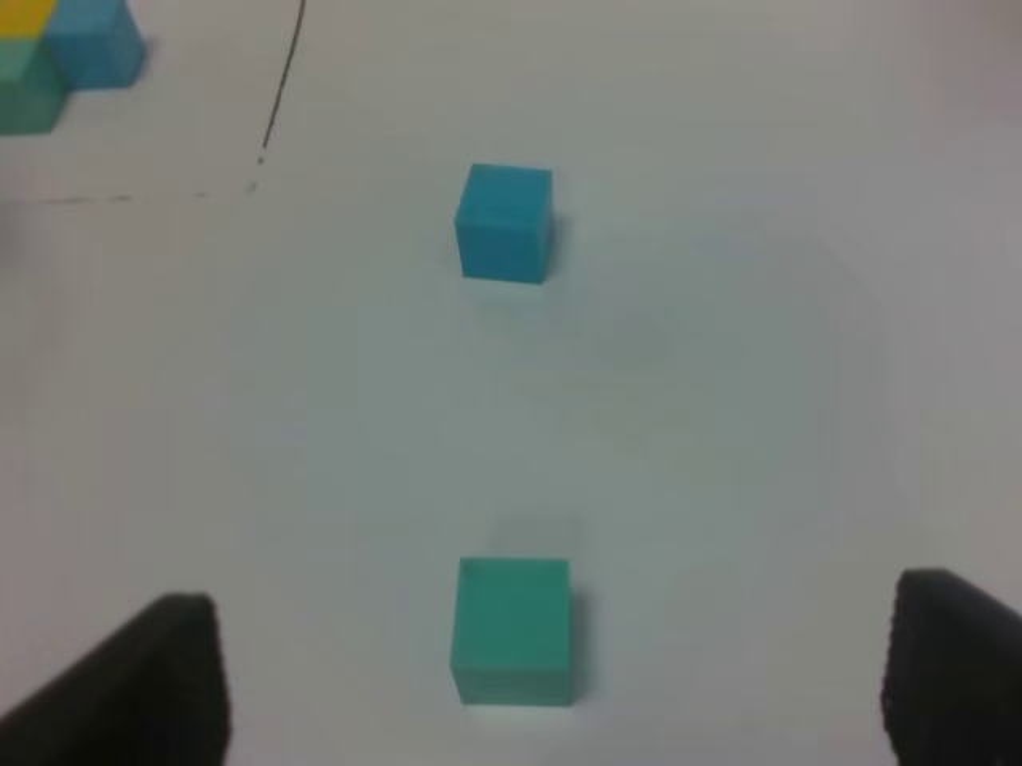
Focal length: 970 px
Query: Check whether the sky-blue cube at (507, 221) measures more than 2 cm from side to side.
Result: Yep.
Query: Report the depth value at the sky-blue cube at (507, 221). Give it in cm. Just the number.
Result: 42.6
Query: Which object has the greater depth, the template or the teal cube at (511, 631)?
Result: template
